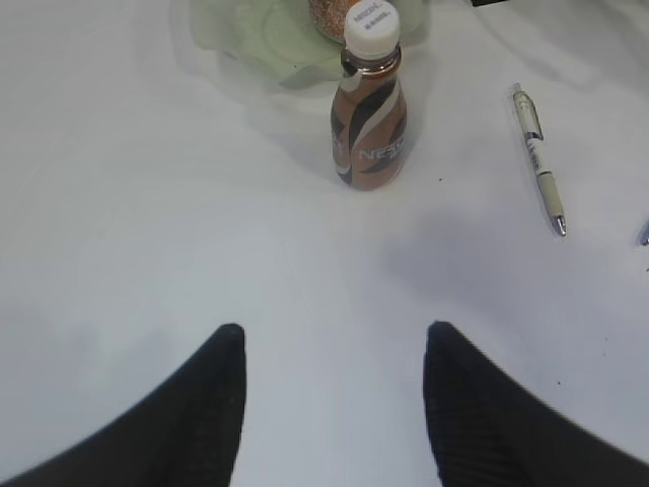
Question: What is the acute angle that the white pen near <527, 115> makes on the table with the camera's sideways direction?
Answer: 85 deg.

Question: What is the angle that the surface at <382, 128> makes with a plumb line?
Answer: 12 deg.

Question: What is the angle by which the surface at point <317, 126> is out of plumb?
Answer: 90 deg.

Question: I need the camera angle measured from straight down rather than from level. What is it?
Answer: 21 deg.

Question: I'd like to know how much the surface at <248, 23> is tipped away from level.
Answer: 19 deg.

